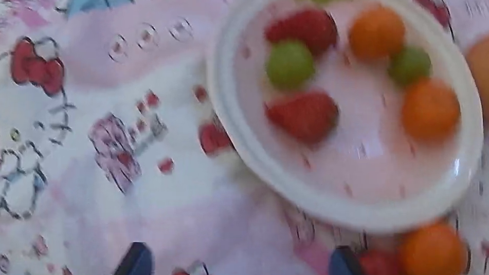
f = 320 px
Q: Suppose the small red fruit at [307, 117] and the plate at [373, 180] traded containers that were each made to measure. Which would end up not fitting, the plate at [373, 180] or the small red fruit at [307, 117]?
A: the plate
Q: Shooting from very close at one fixed distance, which of the plate at [373, 180] or the small red fruit at [307, 117] would need more photos stitched together to cover all of it?
A: the plate
